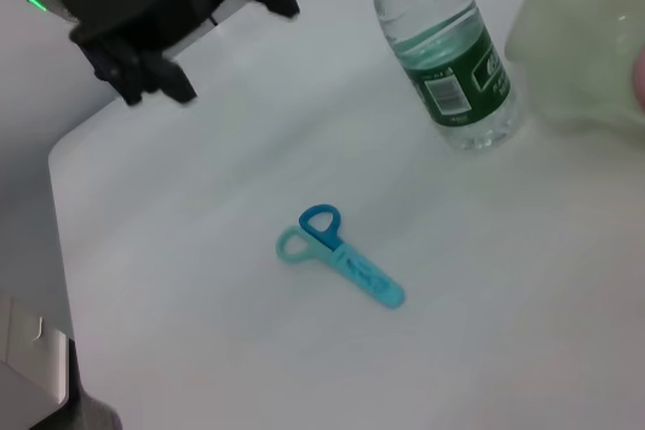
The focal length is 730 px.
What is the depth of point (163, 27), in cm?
42.0
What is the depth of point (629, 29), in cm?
50.7
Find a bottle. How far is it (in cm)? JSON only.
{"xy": [441, 55], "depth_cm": 45.1}
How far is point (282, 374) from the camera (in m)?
0.45
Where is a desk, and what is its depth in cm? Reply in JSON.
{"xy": [554, 309], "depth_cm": 39.3}
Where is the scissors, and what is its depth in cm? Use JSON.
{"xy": [339, 253], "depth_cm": 48.7}
